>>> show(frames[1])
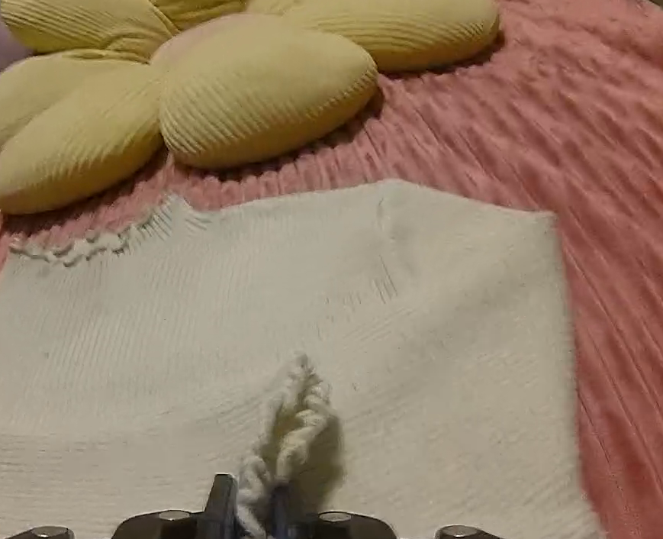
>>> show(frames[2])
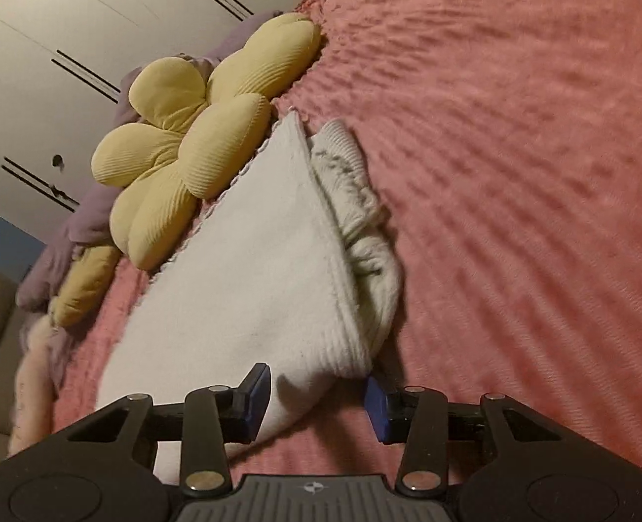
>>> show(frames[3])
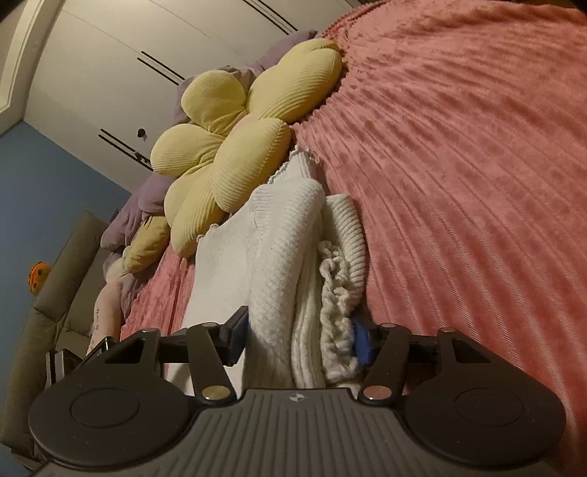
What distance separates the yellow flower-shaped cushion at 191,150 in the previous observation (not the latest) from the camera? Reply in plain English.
It's about 44.2 centimeters away.

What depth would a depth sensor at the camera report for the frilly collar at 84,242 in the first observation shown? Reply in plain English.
Its depth is about 32.5 centimeters.

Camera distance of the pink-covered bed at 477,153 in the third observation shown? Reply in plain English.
12.1 centimeters, roughly.

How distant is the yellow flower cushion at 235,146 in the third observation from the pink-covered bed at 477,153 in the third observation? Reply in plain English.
I'd say 31.2 centimeters.

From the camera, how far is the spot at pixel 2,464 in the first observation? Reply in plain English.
18.8 centimeters, roughly.

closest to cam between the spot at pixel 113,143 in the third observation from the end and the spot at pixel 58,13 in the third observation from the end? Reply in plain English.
The nearer one is the spot at pixel 113,143 in the third observation from the end.

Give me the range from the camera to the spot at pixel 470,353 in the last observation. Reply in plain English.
Approximately 6.8 centimeters.

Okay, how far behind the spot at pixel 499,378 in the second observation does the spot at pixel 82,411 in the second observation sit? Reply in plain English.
Roughly 41.1 centimeters farther from the camera.

